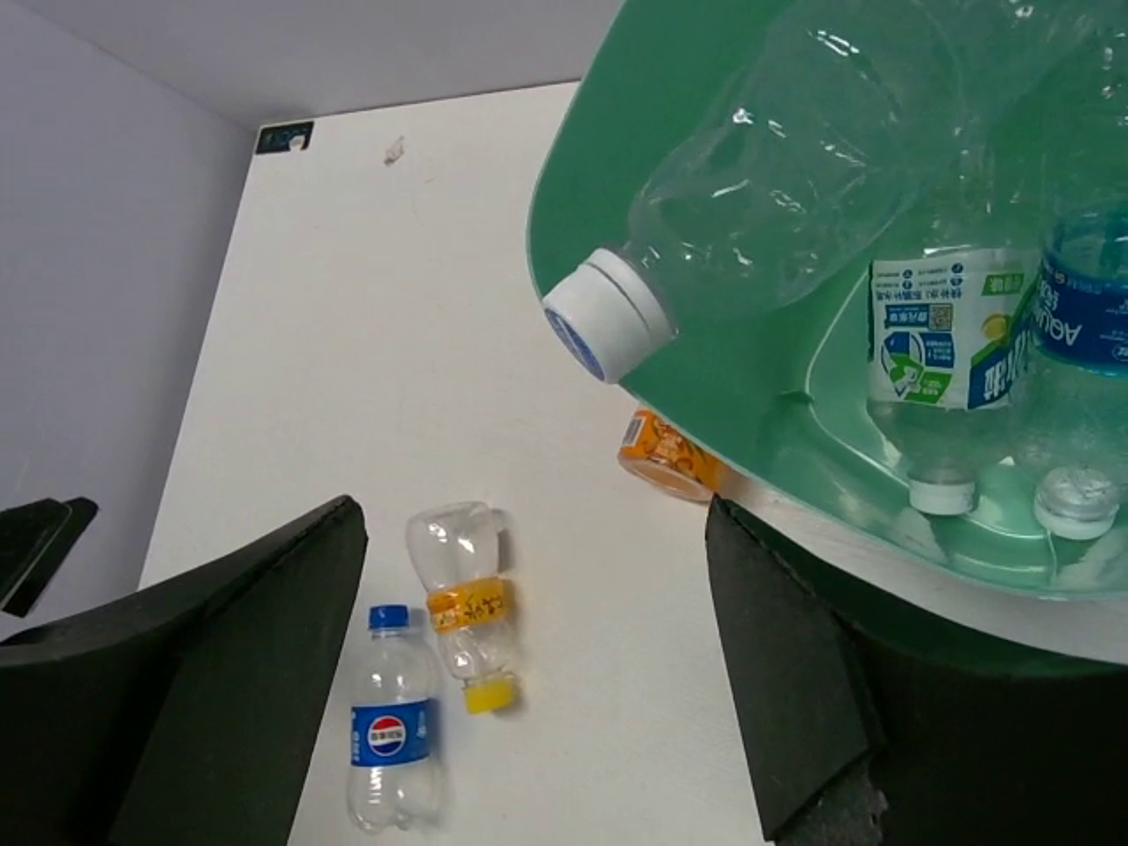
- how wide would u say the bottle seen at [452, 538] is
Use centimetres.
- 5.7 centimetres.
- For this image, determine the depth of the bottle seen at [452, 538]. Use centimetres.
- 50.8 centimetres.
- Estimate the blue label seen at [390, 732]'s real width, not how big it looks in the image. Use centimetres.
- 5.5 centimetres.
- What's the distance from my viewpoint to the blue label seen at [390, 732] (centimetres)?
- 49.4 centimetres.
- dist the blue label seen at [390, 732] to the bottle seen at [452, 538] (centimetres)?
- 14.5 centimetres.
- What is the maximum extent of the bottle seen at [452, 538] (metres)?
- 0.148 metres.
